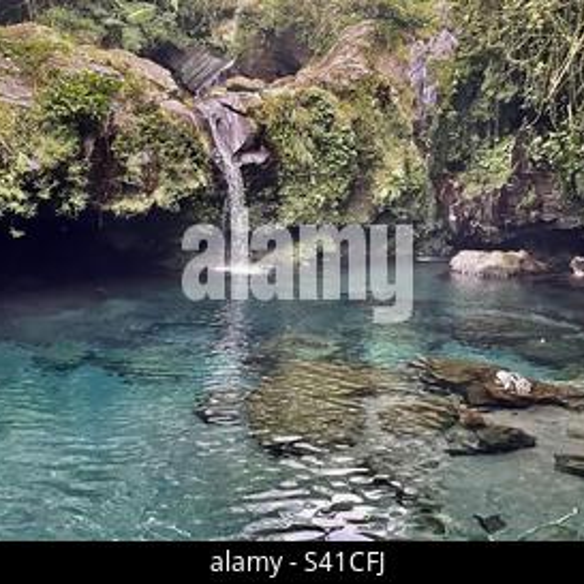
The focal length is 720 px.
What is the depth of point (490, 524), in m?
5.90
